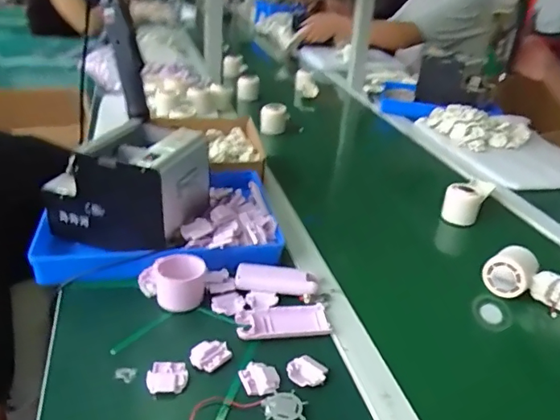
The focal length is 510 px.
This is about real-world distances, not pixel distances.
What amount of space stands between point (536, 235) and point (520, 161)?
34.7 cm

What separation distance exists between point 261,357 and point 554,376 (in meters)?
0.47

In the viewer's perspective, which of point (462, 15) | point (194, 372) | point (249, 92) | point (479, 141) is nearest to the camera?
point (194, 372)

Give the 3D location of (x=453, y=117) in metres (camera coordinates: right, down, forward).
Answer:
(0.419, -0.223, 1.219)

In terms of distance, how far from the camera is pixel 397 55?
81.90 inches

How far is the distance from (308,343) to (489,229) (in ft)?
1.44

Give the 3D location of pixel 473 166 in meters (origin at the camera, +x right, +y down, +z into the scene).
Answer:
(0.412, -0.093, 1.071)

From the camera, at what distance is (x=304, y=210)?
1.51m

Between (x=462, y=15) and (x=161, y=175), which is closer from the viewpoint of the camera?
(x=161, y=175)

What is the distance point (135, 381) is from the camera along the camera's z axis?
1.642 feet

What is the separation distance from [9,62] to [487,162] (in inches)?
52.59

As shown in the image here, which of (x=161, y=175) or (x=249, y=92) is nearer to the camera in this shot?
(x=161, y=175)

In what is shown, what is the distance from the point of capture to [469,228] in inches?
33.32

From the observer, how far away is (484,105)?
131.9 centimetres

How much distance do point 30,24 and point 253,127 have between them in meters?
1.51

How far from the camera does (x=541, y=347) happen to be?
751 millimetres

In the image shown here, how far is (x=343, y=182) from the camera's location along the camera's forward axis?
4.900ft

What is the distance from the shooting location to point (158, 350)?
1.754ft

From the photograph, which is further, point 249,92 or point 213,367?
point 249,92

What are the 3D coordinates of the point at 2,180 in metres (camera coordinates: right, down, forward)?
(-0.366, -0.039, 0.681)

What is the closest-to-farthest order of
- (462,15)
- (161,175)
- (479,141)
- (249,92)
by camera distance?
(161,175) < (479,141) < (249,92) < (462,15)

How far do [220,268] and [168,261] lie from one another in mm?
74

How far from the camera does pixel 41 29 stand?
2047mm
